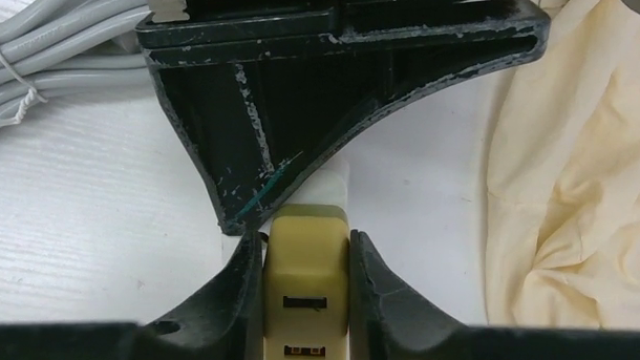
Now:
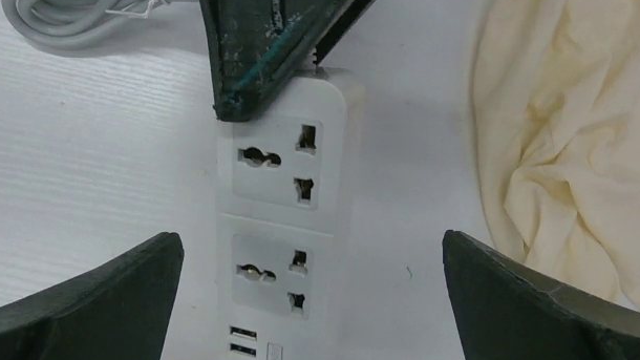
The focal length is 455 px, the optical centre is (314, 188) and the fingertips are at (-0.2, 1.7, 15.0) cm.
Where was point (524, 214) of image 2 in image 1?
[536, 326]
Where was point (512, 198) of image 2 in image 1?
[523, 304]
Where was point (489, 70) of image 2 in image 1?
[509, 147]
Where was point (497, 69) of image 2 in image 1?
[520, 147]
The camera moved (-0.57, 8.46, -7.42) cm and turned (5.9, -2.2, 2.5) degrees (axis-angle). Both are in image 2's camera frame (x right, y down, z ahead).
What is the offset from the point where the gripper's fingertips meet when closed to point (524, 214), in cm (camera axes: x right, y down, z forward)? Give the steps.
In image 1: (536, 326)
Lens distortion: small
With the camera's turn undone = (536, 326) rotated by (-5.9, 2.2, -2.5) degrees = (574, 371)
Shift in y = 371 − 214 = 157 px
Pixels from centre = 371 − 188 = 183 px
Depth = (focal length × move down − pixels from centre × move ahead) ÷ shift = (455 × 8.46 − 183 × (-7.42)) ÷ 157 = (3849.3 − (-1357.86)) ÷ 157 = 5207.16 ÷ 157 = 33.2 cm
Right of the camera = (x − centre x) × depth ÷ focal length = (524 − 314) × 33.2 ÷ 455 = 15.3 cm
Down from the camera = (y − centre y) × depth ÷ focal length = (214 − 188) × 33.2 ÷ 455 = 1.9 cm
From the fingertips = (right, down, depth) − fingertips = (15.3, 1.9, 33.2) − (-0.2, 1.7, 15.0) = (15.5, 0.2, 18.2) cm
Is that point where the fingertips would close? no
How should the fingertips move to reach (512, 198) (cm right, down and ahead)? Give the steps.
In image 1: (523, 304)
Lens distortion: small
With the camera's turn undone = (523, 304) rotated by (-5.9, 2.2, -2.5) degrees = (558, 348)
Shift in y = 348 − 198 = 150 px
Pixels from centre = 348 − 188 = 160 px
Depth = (focal length × move down − pixels from centre × move ahead) ÷ shift = (455 × 8.46 − 160 × (-7.42)) ÷ 150 = (3849.3 − (-1187.2)) ÷ 150 = 5036.5 ÷ 150 = 33.6 cm
Right of the camera = (x − centre x) × depth ÷ focal length = (512 − 314) × 33.6 ÷ 455 = 14.6 cm
Down from the camera = (y − centre y) × depth ÷ focal length = (198 − 188) × 33.6 ÷ 455 = 0.7 cm
From the fingertips = (right, down, depth) − fingertips = (14.6, 0.7, 33.6) − (-0.2, 1.7, 15.0) = (14.8, -1.0, 18.6) cm
Is that point where the fingertips would close? no
